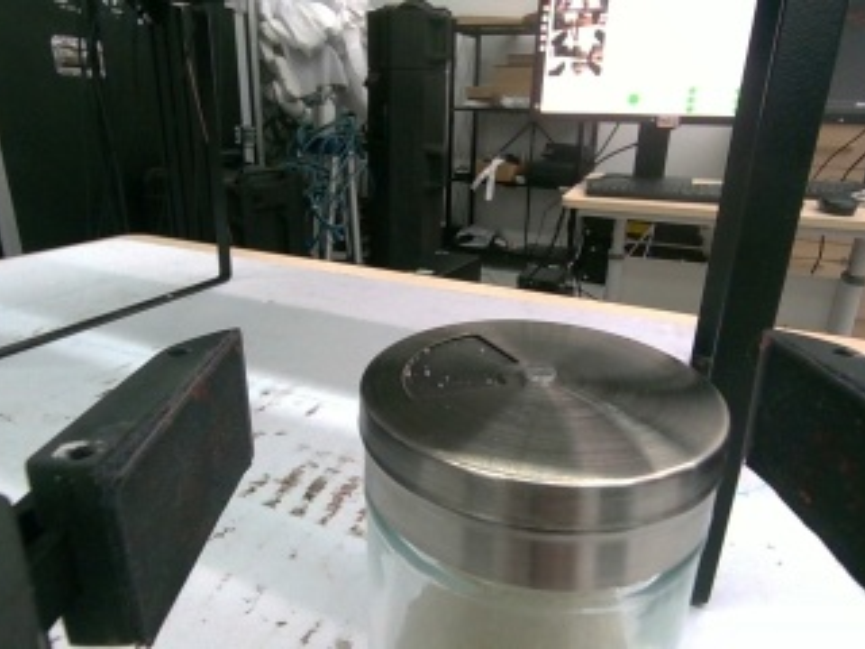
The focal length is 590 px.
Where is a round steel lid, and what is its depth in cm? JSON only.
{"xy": [541, 425], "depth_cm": 6.9}
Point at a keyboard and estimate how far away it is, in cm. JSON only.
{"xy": [679, 190], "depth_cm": 127.4}
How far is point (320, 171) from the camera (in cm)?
226.4
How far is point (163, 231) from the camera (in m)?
1.981
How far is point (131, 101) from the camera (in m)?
1.894
